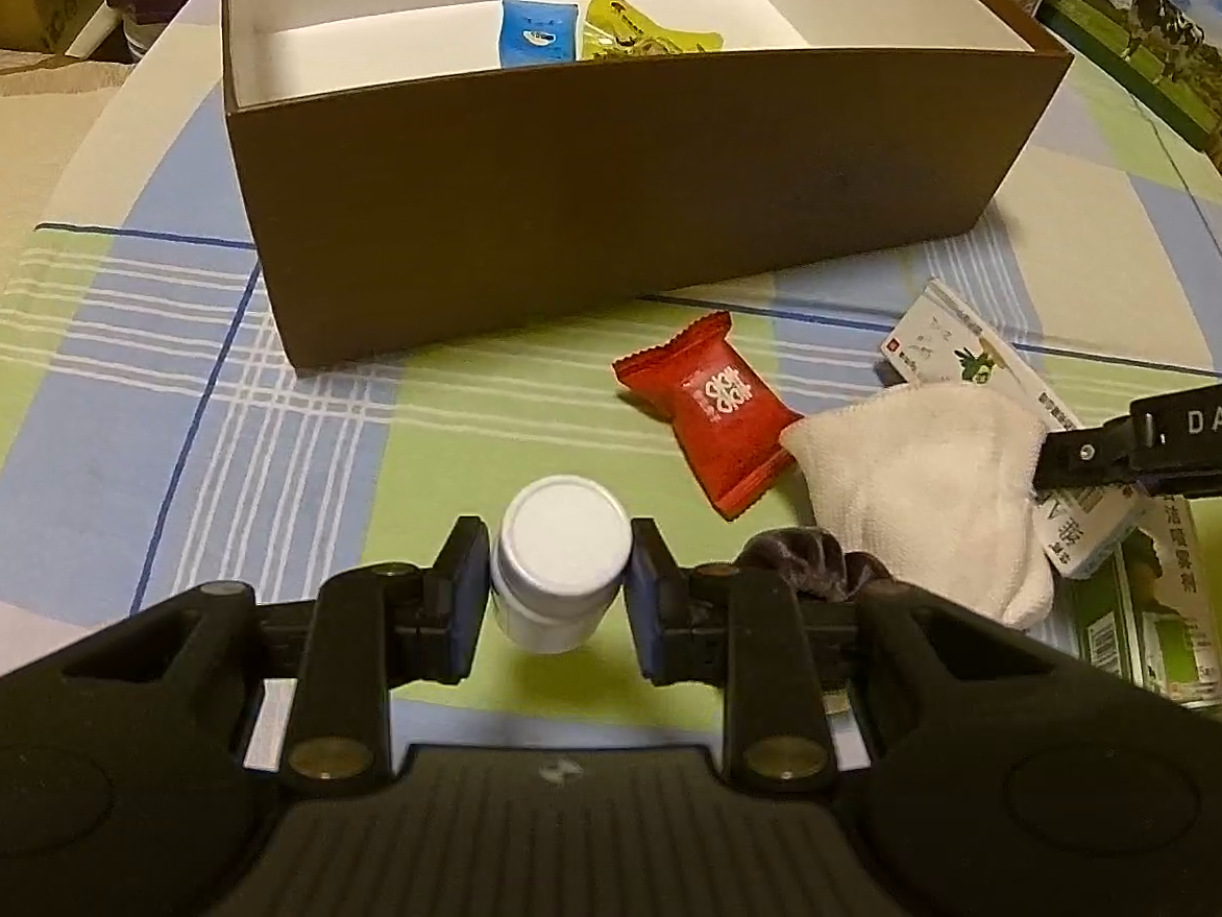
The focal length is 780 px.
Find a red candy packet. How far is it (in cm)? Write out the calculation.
Position in the image: (726, 415)
Endpoints: (669, 341), (774, 480)
Apparent size = sqrt((774 - 669)^2 + (480 - 341)^2) = 174 px
Actual size ≈ 6.2 cm
Depth = focal length * actual size / apparent size = 780 * 6.2 / 174 = 27.8 cm
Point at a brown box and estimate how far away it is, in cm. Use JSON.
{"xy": [424, 194], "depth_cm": 22.9}
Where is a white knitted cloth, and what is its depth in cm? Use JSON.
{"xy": [918, 477], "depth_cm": 21.9}
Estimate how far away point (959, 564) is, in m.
0.213
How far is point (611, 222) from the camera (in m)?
0.270
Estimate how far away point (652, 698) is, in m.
0.221
